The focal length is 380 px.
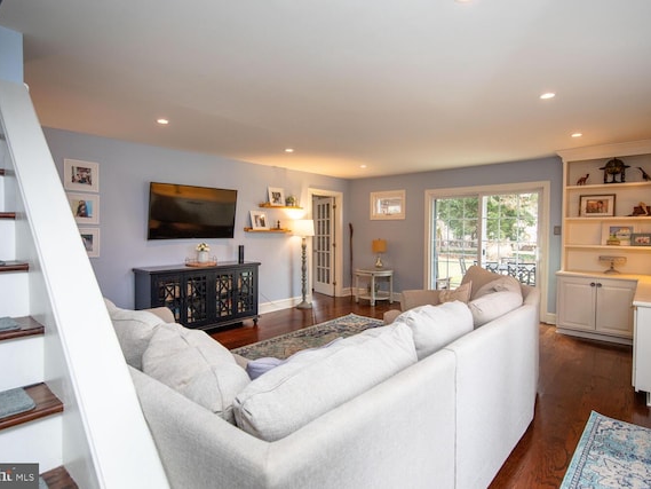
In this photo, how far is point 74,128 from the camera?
152 inches

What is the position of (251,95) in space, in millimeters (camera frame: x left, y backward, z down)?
(566, -2874, -1131)

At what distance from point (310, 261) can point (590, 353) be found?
4.09 m

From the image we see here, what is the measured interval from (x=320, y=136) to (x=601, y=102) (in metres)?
2.48

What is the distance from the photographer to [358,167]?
601 cm

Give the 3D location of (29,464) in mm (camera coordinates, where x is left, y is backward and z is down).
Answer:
(921, -1176, 683)

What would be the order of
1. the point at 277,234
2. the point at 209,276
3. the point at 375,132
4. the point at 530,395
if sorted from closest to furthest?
the point at 530,395
the point at 375,132
the point at 209,276
the point at 277,234

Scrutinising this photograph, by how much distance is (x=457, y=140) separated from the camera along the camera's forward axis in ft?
13.7

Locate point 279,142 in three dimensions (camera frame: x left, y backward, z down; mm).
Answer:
(528, -4360, -1175)

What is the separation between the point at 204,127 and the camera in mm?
3752

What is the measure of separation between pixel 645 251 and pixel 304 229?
445cm

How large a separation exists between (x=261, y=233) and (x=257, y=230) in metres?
0.16

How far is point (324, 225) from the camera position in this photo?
7617mm

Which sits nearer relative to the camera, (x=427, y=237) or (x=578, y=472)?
(x=578, y=472)

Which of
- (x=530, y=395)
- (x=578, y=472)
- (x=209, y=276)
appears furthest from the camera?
(x=209, y=276)

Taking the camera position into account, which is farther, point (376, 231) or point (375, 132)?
point (376, 231)

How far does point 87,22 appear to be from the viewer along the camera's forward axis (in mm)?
1913

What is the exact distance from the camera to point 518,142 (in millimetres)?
4298

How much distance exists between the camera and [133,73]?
8.23ft

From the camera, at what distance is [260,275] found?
19.0ft

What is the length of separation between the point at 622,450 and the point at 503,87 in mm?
2415

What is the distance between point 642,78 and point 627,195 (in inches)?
104

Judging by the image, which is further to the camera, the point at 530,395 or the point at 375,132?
the point at 375,132
